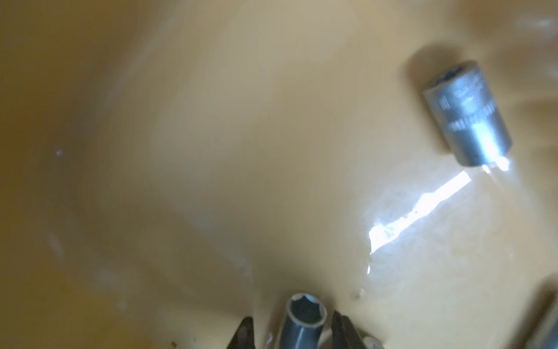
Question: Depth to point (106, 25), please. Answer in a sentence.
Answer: It's 74 mm away.

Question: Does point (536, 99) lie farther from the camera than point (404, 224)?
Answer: No.

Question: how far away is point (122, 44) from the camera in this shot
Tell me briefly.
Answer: Close to 79 mm.

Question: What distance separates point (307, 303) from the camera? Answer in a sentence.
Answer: I'd say 91 mm.

